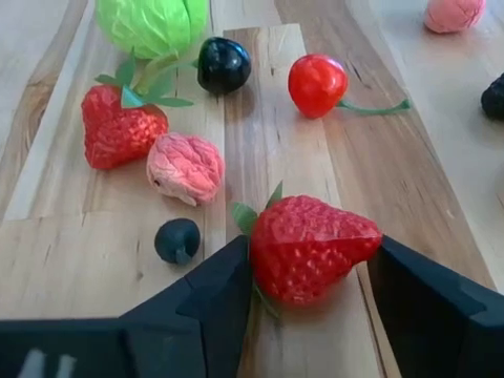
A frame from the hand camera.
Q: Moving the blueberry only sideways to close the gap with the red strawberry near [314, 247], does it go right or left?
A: right
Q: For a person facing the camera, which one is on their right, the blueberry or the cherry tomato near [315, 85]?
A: the blueberry
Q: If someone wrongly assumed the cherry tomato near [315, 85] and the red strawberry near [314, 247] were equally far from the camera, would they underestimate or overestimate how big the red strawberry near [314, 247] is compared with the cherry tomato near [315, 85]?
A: overestimate
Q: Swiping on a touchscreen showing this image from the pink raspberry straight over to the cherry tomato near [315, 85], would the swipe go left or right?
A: right
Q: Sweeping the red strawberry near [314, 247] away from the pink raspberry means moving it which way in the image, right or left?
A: right
